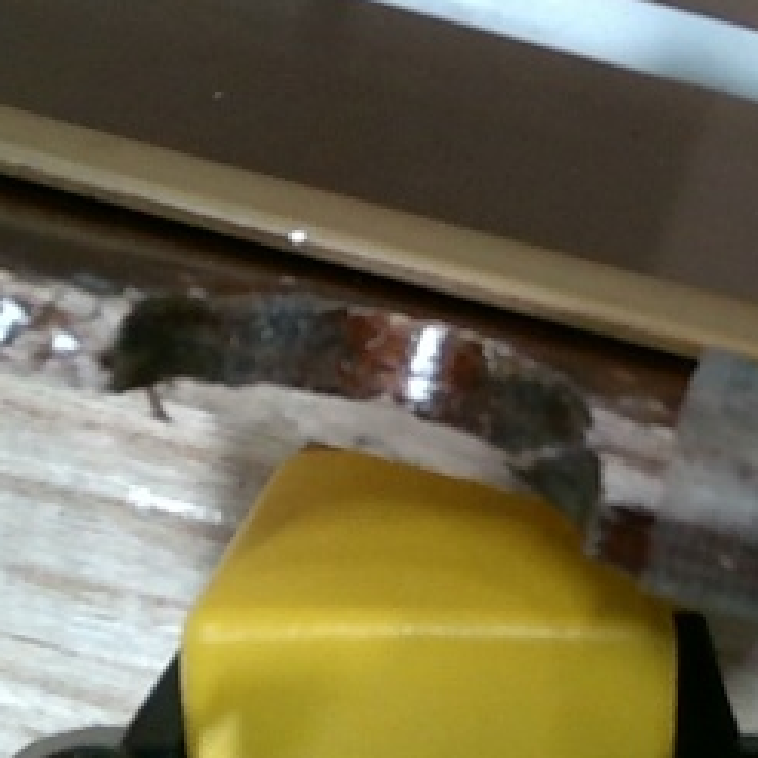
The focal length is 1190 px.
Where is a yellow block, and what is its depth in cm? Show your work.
Location: (431, 698)
Edge pixels: (185, 713), (673, 713)
Size in the image = 673 - 185 = 488 px
Actual size ≈ 5.0 cm
Distance from the camera = focal length × actual size / size in the image = 1190 × 5.0 / 488 = 12.2 cm
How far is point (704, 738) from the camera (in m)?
0.123
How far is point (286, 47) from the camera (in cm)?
26.8
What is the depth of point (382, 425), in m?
0.110
